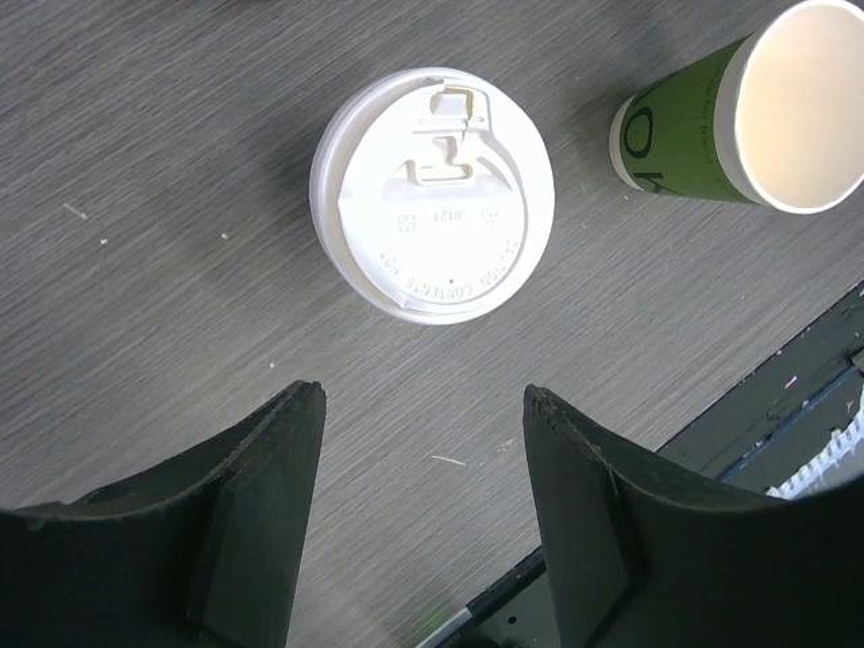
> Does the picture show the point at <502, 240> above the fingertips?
Yes.
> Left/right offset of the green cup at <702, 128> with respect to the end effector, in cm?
12.6 cm right.
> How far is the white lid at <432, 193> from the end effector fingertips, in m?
0.071 m.
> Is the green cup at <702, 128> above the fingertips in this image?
Yes.
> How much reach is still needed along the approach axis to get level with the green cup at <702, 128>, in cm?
13.8 cm.
